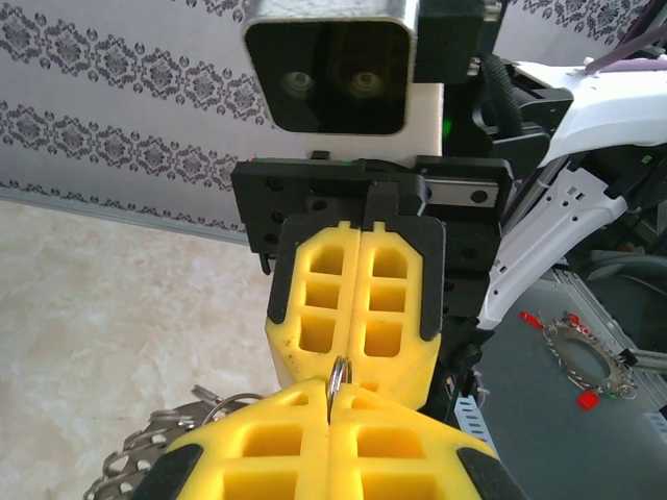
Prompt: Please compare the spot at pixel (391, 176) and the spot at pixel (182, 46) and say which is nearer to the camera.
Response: spot at pixel (391, 176)

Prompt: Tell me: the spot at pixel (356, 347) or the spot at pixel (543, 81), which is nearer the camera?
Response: spot at pixel (356, 347)

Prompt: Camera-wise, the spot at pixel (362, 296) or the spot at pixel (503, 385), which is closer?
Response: spot at pixel (362, 296)

